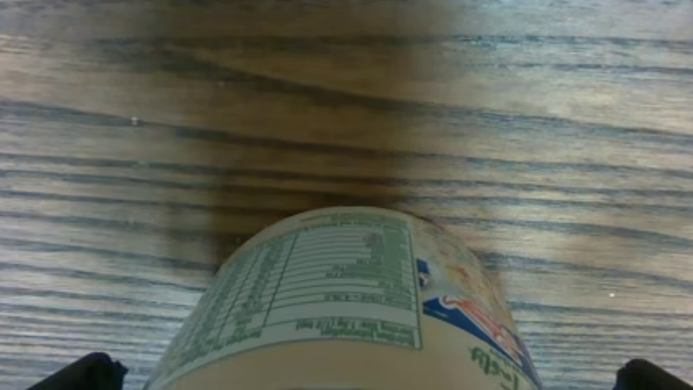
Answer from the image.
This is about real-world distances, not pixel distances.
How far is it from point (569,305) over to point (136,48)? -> About 10.5 centimetres apart.
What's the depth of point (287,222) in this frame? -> 10.7 centimetres or so.
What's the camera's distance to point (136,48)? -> Close to 10.3 centimetres.
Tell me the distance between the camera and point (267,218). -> The depth is 11.3 centimetres.
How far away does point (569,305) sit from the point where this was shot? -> It's about 11.6 centimetres away.
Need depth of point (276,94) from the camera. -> Depth: 10.4 centimetres.
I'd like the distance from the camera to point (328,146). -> The depth is 10.7 centimetres.
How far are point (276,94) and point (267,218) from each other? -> Around 2.6 centimetres, point to point.
